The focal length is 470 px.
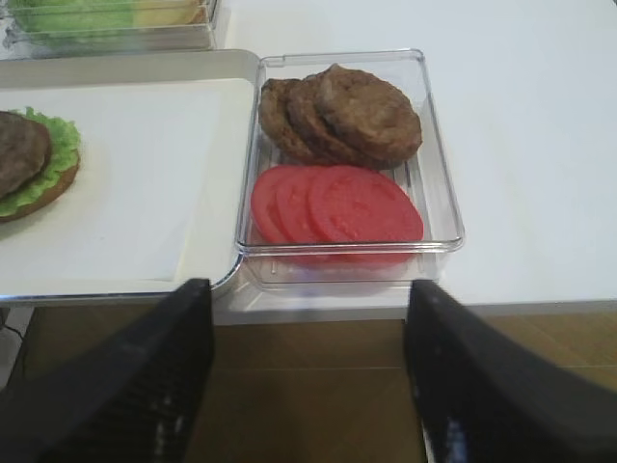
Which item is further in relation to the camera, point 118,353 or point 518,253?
point 518,253

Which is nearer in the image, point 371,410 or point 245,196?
point 245,196

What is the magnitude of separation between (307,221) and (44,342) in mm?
1127

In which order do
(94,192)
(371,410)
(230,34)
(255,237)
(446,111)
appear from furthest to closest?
(371,410)
(230,34)
(446,111)
(94,192)
(255,237)

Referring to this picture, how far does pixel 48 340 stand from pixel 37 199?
99.3 cm

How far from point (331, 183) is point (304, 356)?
3.006 feet

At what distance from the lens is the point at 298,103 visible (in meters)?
0.340

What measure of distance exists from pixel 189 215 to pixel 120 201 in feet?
0.190

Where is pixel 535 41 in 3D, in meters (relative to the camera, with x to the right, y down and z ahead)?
(0.222, -0.173, 0.469)

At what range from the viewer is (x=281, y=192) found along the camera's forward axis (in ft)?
1.021

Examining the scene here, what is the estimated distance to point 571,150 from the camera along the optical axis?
0.376m

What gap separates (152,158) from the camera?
0.389 metres

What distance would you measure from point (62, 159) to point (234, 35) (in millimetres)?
229

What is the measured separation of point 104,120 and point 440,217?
302mm

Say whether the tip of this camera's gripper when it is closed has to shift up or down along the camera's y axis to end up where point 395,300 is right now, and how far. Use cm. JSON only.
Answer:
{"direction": "down", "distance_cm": 2.9}

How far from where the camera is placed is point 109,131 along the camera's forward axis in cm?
41.1

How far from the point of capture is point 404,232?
0.313 m

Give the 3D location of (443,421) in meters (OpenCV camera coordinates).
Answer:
(0.027, 0.041, 0.096)

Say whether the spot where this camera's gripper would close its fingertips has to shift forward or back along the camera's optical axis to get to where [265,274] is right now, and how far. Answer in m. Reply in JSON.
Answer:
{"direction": "forward", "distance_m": 0.184}

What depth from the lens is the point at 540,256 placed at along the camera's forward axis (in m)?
0.318

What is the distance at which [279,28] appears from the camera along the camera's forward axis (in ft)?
1.652

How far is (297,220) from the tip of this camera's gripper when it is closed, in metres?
0.177

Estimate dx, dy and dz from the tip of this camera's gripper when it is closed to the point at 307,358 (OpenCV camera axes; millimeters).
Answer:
(-10, 321, 1033)

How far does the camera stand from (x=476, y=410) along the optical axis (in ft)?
0.255

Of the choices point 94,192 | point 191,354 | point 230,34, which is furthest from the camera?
point 230,34

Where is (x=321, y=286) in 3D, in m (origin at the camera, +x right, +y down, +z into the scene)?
(0.007, 0.046, 0.309)

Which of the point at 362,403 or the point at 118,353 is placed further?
the point at 362,403
